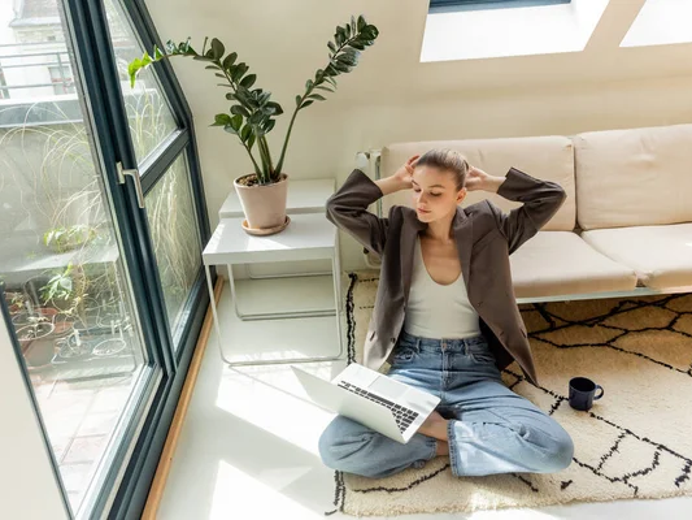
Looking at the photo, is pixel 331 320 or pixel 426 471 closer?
pixel 426 471

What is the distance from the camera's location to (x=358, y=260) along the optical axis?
10.1 feet

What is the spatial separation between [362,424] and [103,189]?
1.02m

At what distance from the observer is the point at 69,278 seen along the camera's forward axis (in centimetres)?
153

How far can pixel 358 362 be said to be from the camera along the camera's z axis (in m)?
2.32

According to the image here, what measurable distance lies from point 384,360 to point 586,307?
3.75ft

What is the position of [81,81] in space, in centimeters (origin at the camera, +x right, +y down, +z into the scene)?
(-71, -48, 162)

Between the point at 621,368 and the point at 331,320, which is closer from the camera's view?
the point at 621,368

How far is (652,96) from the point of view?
279 centimetres

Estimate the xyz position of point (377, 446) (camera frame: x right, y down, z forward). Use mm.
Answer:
(90, 540, 1742)

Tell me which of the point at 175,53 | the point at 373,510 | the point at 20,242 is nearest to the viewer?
the point at 20,242

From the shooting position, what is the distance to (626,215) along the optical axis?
101 inches

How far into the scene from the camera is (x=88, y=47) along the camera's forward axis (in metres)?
1.63

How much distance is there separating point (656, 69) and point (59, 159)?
2500mm

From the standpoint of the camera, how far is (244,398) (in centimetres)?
218

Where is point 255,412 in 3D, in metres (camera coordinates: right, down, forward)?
(-0.32, 0.53, 2.10)

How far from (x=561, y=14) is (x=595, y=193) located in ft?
2.62

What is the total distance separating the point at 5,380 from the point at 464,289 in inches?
51.4

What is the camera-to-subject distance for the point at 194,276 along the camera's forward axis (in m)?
2.78

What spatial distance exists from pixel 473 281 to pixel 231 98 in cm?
104

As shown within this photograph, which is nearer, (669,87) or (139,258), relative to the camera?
(139,258)

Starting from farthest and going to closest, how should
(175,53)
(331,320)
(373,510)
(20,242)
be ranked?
(331,320), (175,53), (373,510), (20,242)

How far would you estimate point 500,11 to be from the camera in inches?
105
